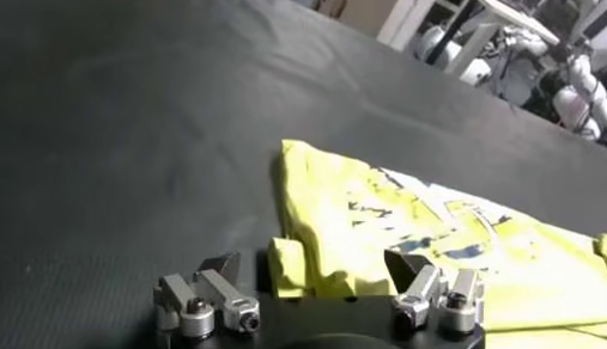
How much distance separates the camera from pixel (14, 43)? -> about 267 mm
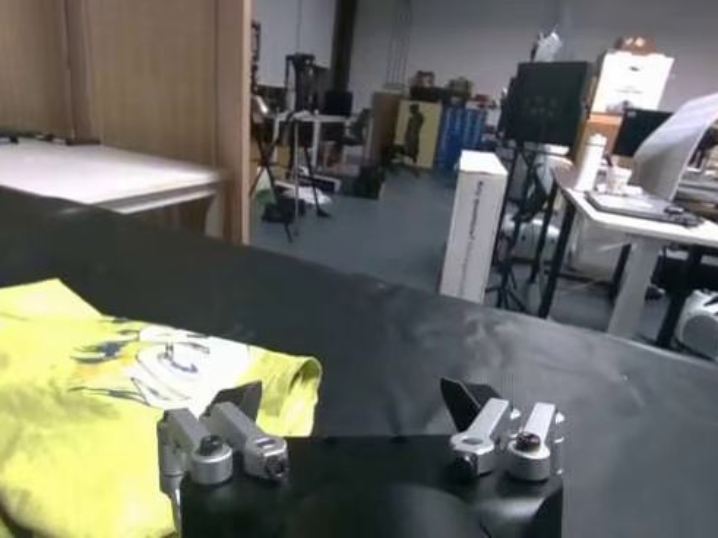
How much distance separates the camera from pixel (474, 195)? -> about 1197 mm
